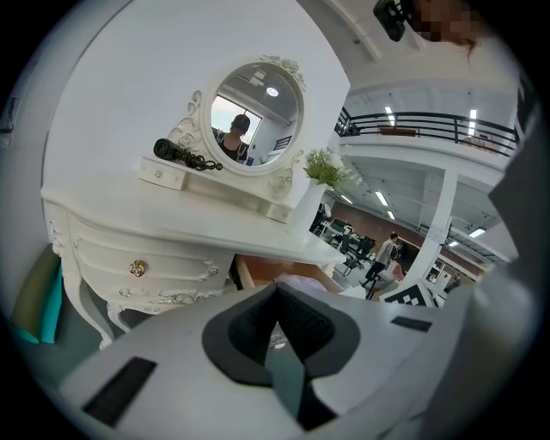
which farther point (324, 228) vs point (210, 235) - Point (324, 228).
point (156, 193) range from camera - 30 cm.
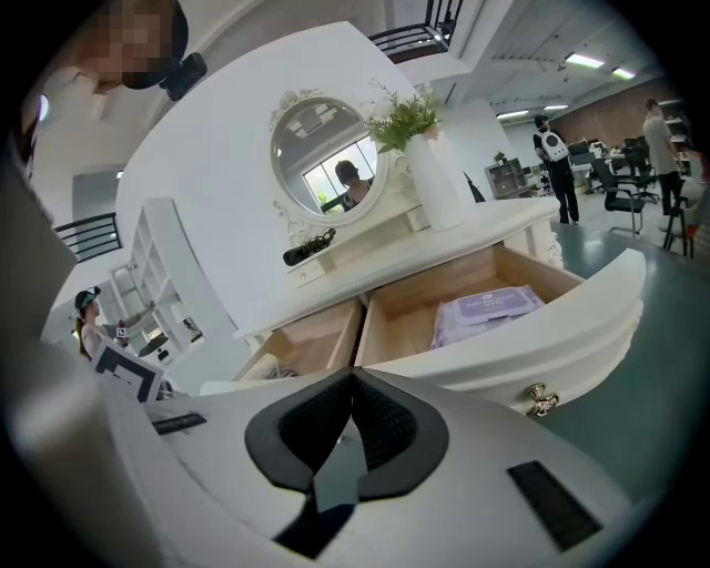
which farther point (467, 215) vs point (301, 401) - Point (467, 215).
point (506, 333) range from camera - 11 cm.
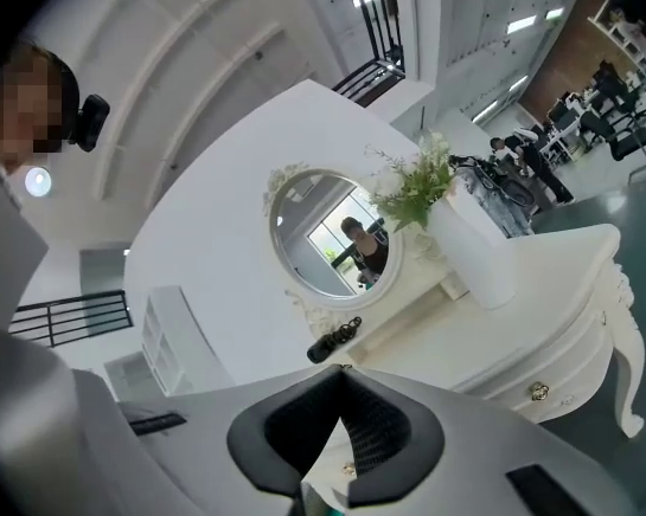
which farther point (391, 193) vs point (434, 291) - Point (434, 291).
point (294, 250) range from camera - 78 cm.
